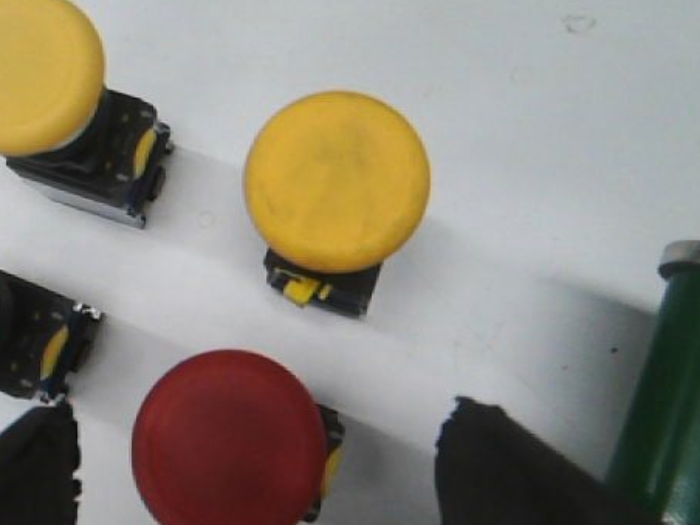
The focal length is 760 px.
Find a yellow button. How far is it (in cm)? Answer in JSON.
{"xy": [336, 168], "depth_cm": 15.5}
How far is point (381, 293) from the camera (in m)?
0.226
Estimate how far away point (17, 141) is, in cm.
16.5
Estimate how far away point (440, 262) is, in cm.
22.5
